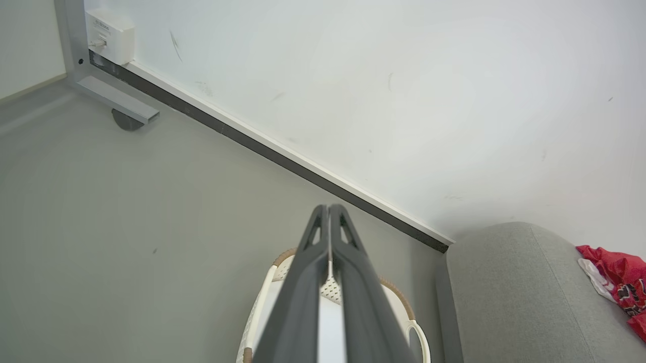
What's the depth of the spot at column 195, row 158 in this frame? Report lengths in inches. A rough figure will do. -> That's 25 inches.
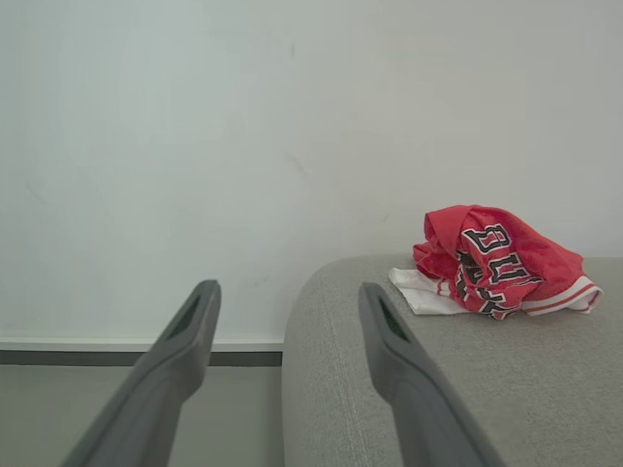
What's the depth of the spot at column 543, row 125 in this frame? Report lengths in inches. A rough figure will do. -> That's 24 inches.
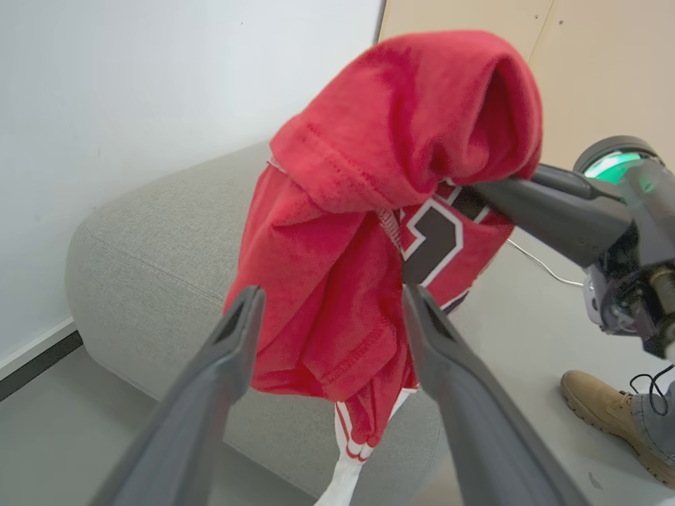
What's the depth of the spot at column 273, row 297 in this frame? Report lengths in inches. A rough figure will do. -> That's 6 inches.
